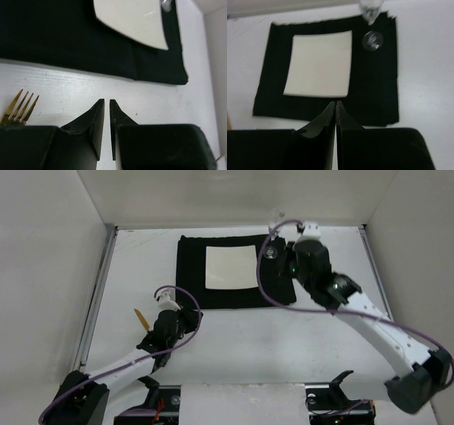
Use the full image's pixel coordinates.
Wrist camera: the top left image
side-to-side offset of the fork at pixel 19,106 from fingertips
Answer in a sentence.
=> The lateral move that lines the hand up with the fork at pixel 19,106 is 4.0 in to the left.
